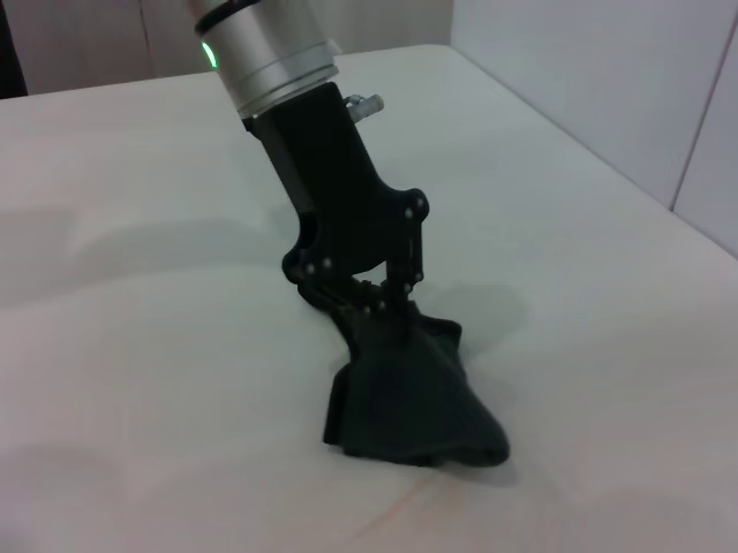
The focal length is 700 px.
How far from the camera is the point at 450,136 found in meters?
0.673

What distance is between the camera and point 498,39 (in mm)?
751

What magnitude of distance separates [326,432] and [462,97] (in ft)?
1.510

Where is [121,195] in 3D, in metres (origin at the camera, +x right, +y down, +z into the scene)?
(-0.208, -0.068, 0.572)

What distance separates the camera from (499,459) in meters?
0.369

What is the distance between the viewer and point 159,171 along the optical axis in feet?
1.980

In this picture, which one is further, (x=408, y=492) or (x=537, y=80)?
(x=537, y=80)

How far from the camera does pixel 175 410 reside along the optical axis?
0.404 meters

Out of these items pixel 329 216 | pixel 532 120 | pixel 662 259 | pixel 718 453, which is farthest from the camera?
pixel 532 120

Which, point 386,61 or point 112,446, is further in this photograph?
point 386,61

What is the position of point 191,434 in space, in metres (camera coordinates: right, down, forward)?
(-0.103, 0.087, 0.391)

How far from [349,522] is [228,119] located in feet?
1.474

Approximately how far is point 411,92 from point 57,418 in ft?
1.621

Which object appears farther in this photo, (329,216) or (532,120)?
(532,120)

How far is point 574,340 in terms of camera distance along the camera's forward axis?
463 millimetres

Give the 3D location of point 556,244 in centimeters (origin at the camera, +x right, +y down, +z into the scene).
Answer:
(14.0, -2.6, 54.5)

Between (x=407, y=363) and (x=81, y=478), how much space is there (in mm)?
181

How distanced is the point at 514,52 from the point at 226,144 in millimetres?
314

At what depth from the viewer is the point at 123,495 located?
1.182 ft

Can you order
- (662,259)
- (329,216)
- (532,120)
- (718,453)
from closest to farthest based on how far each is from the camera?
(329,216)
(718,453)
(662,259)
(532,120)

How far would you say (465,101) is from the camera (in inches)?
28.79

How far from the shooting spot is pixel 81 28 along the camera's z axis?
1.421 meters

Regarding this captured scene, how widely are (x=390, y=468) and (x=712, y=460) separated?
18.0cm
